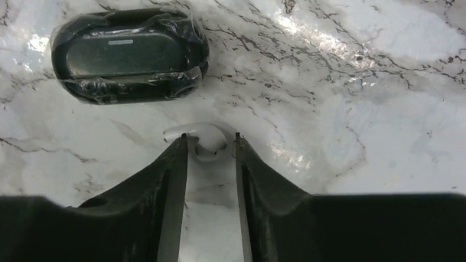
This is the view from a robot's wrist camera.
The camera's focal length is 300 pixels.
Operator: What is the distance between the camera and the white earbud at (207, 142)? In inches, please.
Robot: 6.1
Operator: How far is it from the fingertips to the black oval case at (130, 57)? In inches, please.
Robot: 2.3
